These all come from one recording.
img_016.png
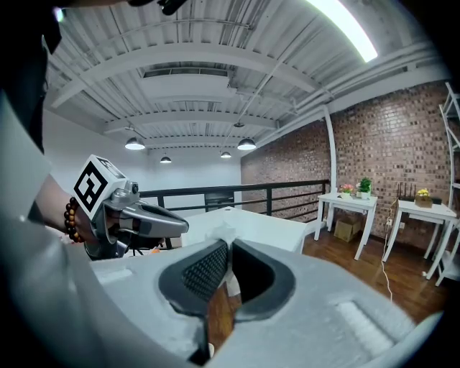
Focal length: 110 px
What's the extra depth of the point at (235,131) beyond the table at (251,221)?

3.47 m

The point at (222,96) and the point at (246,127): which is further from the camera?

the point at (246,127)

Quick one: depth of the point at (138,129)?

3.06 m

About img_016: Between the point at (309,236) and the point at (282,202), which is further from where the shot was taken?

the point at (282,202)

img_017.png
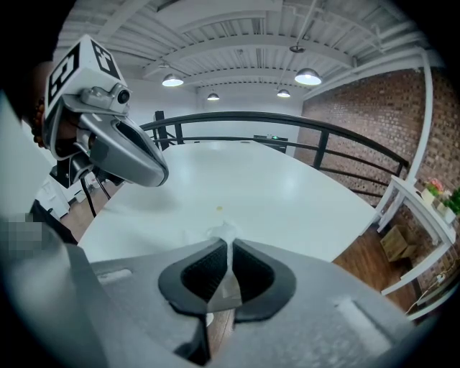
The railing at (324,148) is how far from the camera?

0.74 m

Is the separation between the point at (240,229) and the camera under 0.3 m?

yes

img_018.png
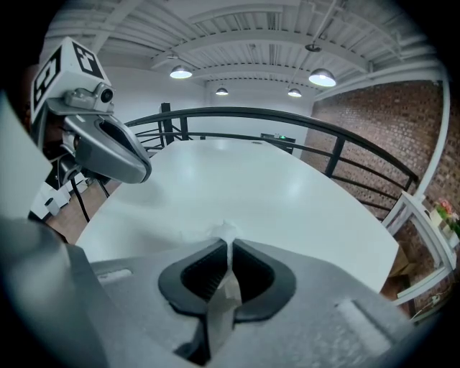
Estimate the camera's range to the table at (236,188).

0.22 m

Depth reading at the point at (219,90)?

3.58 m

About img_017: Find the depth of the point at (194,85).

4.23 m

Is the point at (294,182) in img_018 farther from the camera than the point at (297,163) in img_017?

no

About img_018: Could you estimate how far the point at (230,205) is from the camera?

0.18 m

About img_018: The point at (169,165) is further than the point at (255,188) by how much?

0.09 m

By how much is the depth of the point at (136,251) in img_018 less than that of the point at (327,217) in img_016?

1.66 m

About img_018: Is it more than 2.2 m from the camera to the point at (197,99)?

yes

